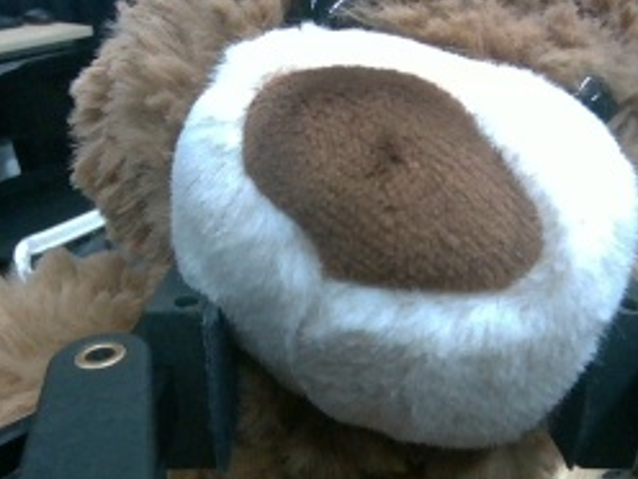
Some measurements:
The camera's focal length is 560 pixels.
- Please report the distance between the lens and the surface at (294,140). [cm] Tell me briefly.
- The distance from the camera to the surface at (294,140) is 7.3 cm.
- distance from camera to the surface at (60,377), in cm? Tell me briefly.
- The surface at (60,377) lies at roughly 6.7 cm from the camera.
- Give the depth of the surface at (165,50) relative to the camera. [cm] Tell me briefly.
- The range from the camera to the surface at (165,50) is 9.5 cm.
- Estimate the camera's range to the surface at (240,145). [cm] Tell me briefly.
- The z-distance from the camera to the surface at (240,145) is 7.7 cm.
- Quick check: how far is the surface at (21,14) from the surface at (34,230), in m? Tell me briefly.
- Between the surface at (21,14) and the surface at (34,230), the distance is 0.874 m.
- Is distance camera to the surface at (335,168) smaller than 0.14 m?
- yes
